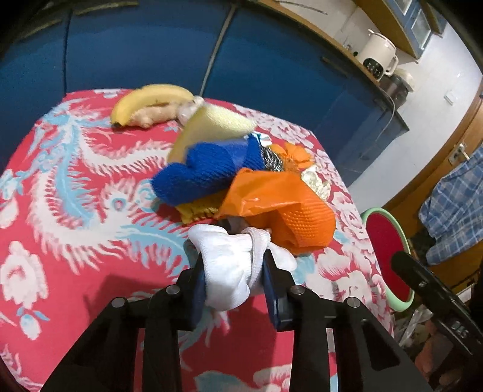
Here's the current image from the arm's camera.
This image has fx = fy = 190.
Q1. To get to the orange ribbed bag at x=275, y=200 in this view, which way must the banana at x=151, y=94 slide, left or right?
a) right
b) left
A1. a) right

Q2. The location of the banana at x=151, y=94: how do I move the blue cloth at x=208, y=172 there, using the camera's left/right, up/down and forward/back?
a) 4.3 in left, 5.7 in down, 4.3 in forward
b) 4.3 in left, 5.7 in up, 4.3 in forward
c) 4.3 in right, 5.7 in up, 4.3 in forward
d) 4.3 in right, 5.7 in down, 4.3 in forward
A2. b) 4.3 in left, 5.7 in up, 4.3 in forward

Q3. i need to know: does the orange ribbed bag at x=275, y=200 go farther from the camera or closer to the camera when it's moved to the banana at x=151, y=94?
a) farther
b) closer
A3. a) farther

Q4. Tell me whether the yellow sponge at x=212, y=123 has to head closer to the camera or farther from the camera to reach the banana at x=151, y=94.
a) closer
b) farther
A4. b) farther

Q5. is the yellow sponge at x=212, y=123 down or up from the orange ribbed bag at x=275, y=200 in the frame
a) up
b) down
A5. a) up

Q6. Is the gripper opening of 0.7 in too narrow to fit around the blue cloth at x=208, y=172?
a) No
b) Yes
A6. b) Yes

